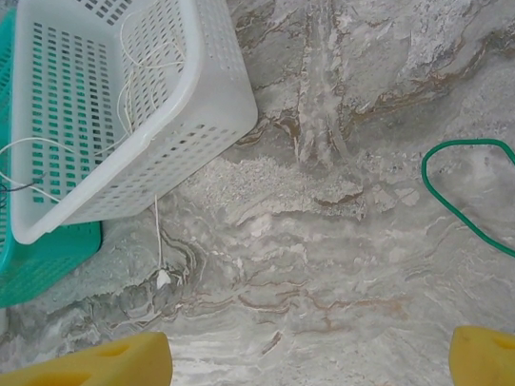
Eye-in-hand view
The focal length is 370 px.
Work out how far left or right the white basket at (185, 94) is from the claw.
7.2cm to the left

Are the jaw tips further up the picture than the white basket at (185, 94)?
No

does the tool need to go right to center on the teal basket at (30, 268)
No

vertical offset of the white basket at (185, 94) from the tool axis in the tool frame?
3.9cm up

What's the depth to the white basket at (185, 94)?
21.9cm

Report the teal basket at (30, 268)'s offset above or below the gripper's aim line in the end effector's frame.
15.2cm down

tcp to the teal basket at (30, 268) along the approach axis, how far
25.4cm

